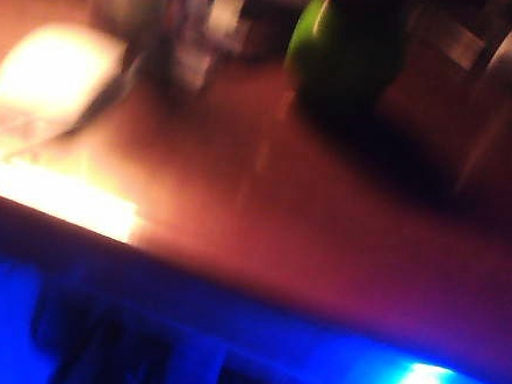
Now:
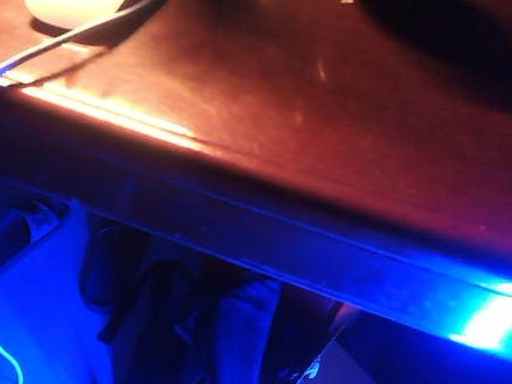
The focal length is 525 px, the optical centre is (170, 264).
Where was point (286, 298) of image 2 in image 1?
hidden
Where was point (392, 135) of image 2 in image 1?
[319, 228]
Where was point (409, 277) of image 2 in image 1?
[331, 357]
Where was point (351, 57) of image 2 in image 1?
[286, 153]
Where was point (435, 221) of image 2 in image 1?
[352, 309]
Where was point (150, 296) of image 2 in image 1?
[102, 341]
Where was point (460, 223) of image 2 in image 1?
[373, 311]
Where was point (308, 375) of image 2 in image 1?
out of view
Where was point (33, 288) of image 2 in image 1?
out of view
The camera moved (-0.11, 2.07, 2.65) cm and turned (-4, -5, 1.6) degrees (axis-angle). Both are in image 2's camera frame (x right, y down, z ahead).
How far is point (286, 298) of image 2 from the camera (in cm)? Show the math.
Same point in image 1: hidden, so can't triangulate
Depth ≈ 84.0 cm
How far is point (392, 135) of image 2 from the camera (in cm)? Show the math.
Same point in image 1: (319, 228)
Lens distortion: small
Without the rotation = (319, 228) rotated by (4, 5, -1.6) degrees = (370, 184)
Disparity in y = 184 − 135 = 49 px
Pixels from centre = 184 − 264 = -80 px
Depth = (focal length × move down − pixels from centre × move ahead) ÷ disparity = (525 × 2.07 − (-80) × 2.65) ÷ 49 = (1086.75 − (-212)) ÷ 49 = 1298.75 ÷ 49 = 26.5 cm
